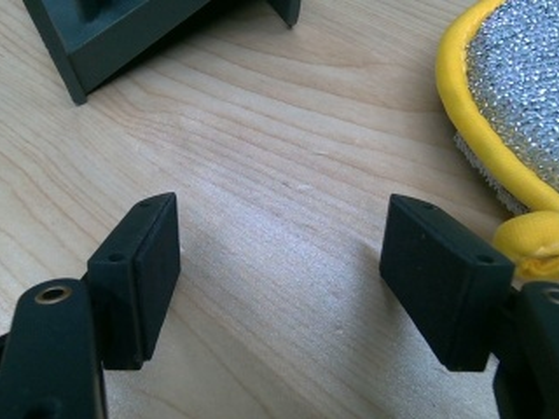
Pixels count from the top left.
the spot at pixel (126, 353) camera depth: 0.066 metres.
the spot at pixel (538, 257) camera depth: 0.090 metres.
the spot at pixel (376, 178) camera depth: 0.124 metres.
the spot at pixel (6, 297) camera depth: 0.100 metres.
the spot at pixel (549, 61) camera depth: 0.116 metres.
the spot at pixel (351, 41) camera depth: 0.157 metres.
